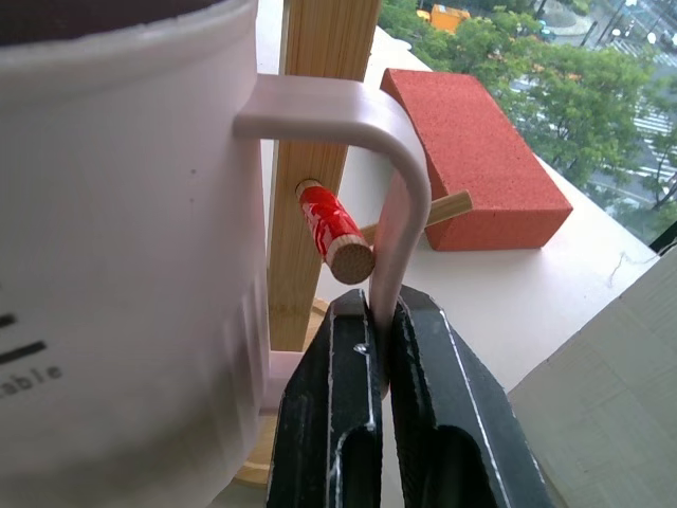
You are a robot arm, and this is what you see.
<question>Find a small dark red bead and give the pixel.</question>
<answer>There isn't a small dark red bead in this view.</answer>
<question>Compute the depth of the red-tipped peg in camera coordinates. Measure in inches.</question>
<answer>The range from the camera to the red-tipped peg is 3 inches.</answer>
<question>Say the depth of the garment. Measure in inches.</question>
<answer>The camera can't see the garment from here.</answer>
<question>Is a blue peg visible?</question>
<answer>No.</answer>
